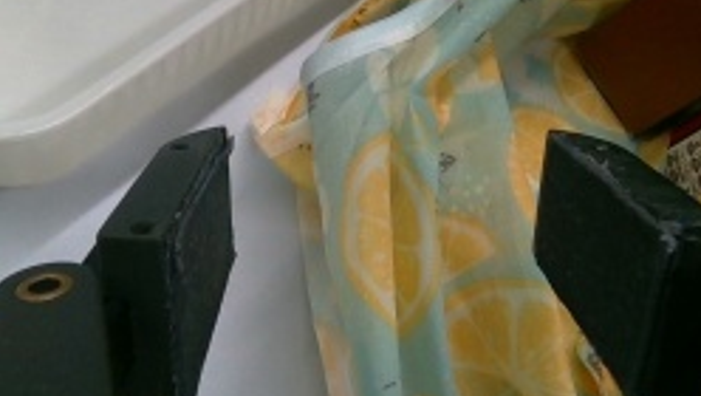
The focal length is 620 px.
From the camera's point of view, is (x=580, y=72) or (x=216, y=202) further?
(x=580, y=72)

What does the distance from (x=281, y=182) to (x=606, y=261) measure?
0.420 ft

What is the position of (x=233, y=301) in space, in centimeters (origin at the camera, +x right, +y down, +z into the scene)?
(-3.4, 3.0, 17.7)

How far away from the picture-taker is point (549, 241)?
0.10 metres

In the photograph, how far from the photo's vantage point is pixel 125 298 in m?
0.07

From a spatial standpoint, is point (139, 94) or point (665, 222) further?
point (139, 94)

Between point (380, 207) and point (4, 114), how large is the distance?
0.12m

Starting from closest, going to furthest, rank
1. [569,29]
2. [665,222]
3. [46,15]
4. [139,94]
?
[665,222] → [139,94] → [46,15] → [569,29]

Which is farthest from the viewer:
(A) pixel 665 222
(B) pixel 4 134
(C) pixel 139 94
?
(C) pixel 139 94

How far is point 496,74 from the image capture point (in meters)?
0.17

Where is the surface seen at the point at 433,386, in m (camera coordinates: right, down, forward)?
(0.018, 0.042, 0.140)

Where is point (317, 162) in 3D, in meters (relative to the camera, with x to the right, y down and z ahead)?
(-0.008, -0.009, 0.150)

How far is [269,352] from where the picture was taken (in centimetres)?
17.6

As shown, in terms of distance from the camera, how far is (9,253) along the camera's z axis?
0.16m

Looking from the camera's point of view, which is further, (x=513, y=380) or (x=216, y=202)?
(x=513, y=380)

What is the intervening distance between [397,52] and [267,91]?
71 millimetres

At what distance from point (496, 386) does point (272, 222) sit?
80mm

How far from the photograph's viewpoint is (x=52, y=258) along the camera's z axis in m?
0.16

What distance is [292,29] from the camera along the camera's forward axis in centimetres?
22.4

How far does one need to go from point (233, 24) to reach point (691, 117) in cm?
18.6

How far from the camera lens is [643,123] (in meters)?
0.26

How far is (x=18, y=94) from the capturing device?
0.18 meters

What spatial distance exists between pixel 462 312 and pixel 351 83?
62 millimetres
